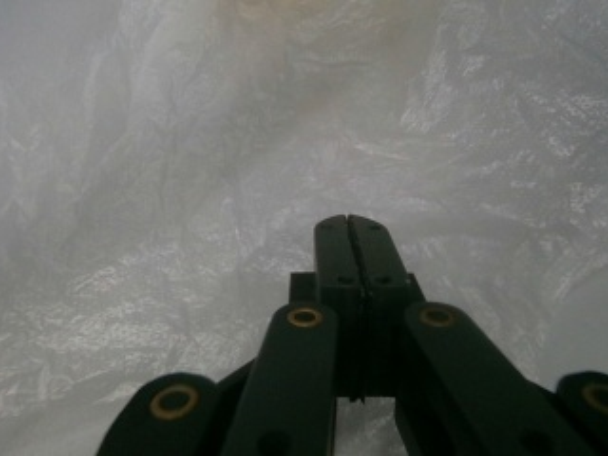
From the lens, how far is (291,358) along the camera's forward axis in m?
0.064

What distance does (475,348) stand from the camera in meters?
0.065

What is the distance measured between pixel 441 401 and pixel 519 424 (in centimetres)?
1.1

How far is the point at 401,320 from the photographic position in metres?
0.075

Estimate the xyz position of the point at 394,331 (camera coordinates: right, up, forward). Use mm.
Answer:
(17, -20, 79)

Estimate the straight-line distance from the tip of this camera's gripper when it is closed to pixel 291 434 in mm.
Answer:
67

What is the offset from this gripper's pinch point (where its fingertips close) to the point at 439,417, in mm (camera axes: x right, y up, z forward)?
(10, -20, -54)

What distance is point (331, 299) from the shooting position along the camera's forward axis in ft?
0.267

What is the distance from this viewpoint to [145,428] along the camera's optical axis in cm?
5.4

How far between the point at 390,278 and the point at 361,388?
0.073ft

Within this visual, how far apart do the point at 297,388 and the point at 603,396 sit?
4.4cm

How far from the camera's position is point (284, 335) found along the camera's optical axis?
7.0 cm

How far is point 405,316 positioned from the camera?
74 millimetres

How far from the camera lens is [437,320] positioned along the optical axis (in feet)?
0.245

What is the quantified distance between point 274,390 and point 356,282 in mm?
32

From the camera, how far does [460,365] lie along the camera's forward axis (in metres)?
0.061

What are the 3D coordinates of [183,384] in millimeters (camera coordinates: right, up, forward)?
(-18, -24, 62)

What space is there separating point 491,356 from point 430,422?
15 mm

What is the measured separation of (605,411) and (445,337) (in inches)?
0.89

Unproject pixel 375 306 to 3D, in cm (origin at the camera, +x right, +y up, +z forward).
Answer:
(1.4, -1.5, 8.0)
